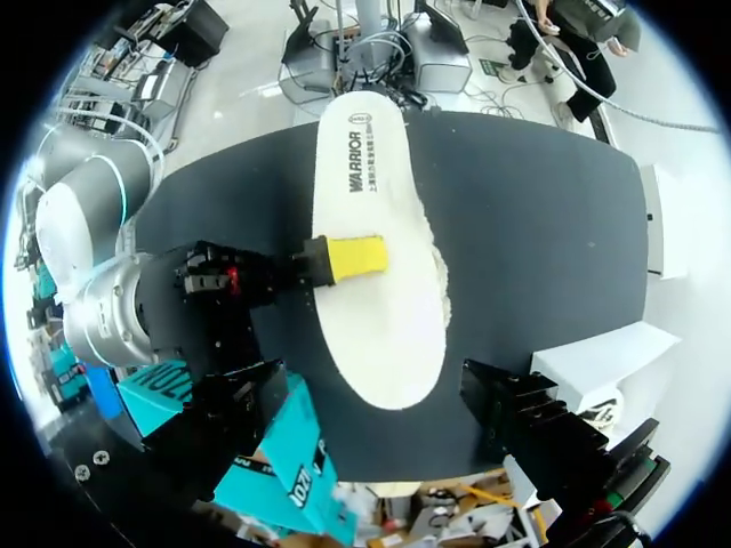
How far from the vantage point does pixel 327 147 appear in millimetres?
155

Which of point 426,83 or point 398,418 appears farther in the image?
point 426,83

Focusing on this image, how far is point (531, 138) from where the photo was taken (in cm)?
27.3

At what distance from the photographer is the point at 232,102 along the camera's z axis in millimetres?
963

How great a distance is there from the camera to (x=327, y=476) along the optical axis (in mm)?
341

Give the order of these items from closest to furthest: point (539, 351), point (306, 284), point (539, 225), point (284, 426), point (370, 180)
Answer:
1. point (306, 284)
2. point (370, 180)
3. point (284, 426)
4. point (539, 225)
5. point (539, 351)

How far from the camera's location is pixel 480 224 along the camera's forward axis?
30.1 cm

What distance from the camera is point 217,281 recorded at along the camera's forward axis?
11.0 cm

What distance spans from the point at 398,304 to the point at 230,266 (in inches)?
4.20

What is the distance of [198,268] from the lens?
10.0cm

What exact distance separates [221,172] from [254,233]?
0.441 feet

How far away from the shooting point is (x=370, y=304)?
6.10 inches

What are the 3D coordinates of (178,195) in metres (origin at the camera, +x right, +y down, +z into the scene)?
(-0.370, -0.163, 0.328)

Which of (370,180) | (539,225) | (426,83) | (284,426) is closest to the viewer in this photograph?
(370,180)

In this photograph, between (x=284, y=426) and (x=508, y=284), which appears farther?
(x=508, y=284)

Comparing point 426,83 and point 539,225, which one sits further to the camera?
point 426,83

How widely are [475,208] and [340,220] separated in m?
0.225

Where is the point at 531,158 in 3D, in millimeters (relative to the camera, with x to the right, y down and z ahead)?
(246, -190, 278)

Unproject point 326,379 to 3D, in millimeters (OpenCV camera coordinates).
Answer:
(-73, 155, 353)

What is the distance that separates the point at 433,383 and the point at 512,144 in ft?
1.141

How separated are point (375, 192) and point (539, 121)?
1.434m

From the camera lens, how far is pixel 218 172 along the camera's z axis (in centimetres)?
31.7

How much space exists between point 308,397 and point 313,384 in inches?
1.03
